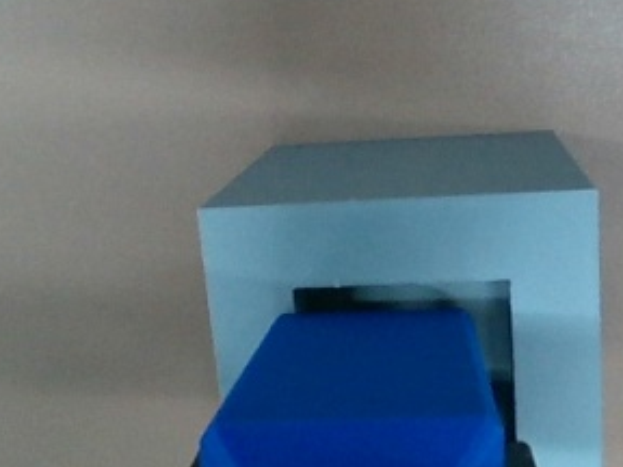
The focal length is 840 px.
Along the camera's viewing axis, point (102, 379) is 29.4 centimetres out.
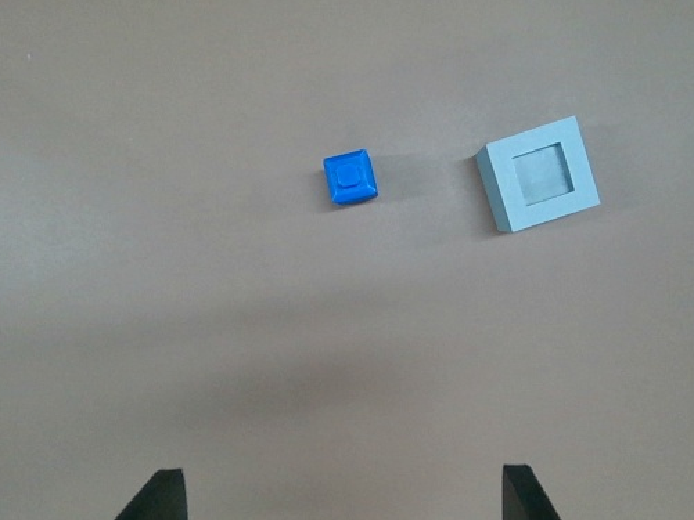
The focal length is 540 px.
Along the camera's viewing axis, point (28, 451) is 65.9 centimetres out.
